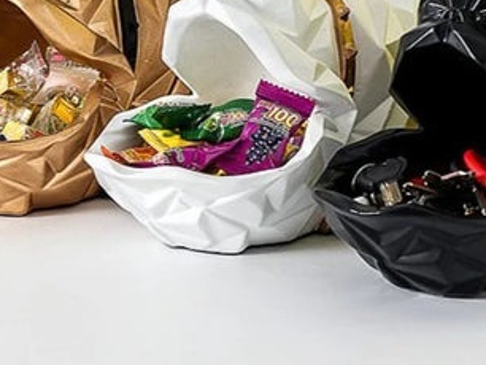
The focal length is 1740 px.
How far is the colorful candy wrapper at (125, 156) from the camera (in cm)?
100.6
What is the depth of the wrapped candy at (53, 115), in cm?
106.9
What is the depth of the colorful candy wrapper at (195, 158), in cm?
98.0
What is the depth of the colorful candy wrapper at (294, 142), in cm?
97.9
